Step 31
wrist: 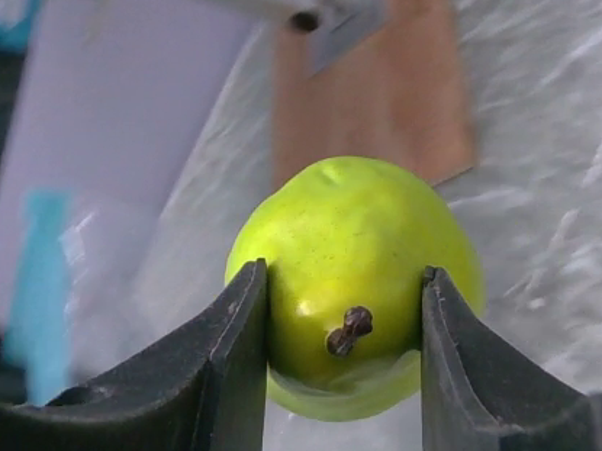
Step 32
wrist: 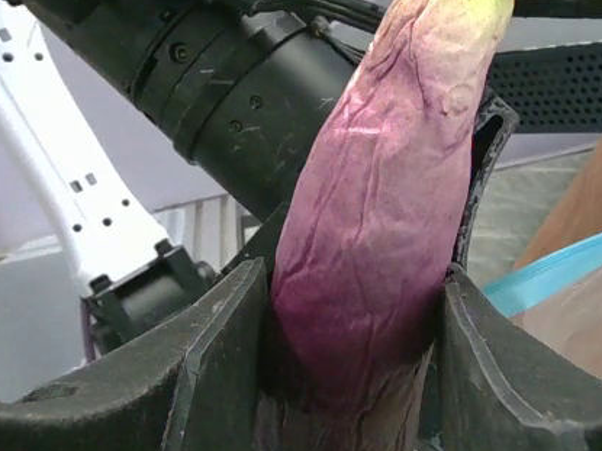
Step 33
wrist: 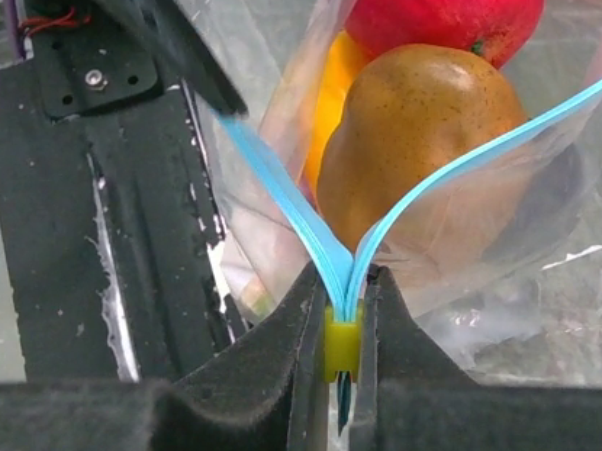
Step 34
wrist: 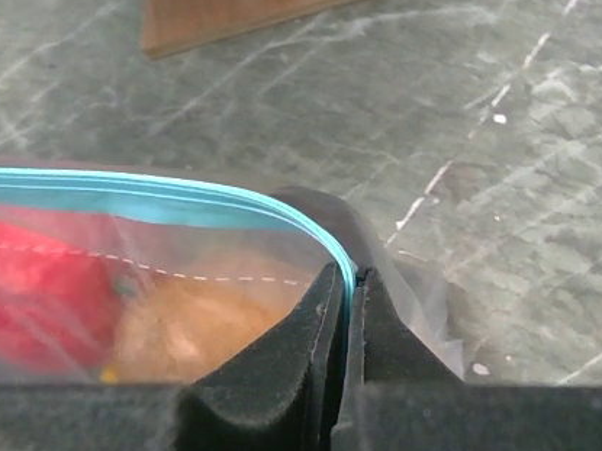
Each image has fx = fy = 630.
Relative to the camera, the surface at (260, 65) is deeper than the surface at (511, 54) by 3.0 inches.
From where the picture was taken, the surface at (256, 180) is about 16.1 inches away.
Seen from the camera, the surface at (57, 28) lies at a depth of 21.0 inches.
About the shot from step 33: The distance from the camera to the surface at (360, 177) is 7.4 inches.
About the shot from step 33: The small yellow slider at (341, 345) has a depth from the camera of 4.0 inches.
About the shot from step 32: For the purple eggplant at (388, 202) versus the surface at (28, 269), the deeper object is the surface at (28, 269).
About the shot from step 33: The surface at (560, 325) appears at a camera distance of 12.8 inches.
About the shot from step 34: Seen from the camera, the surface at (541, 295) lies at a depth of 12.4 inches.
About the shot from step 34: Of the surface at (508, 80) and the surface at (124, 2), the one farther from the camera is the surface at (124, 2).
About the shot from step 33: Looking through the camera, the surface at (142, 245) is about 14.4 inches away.
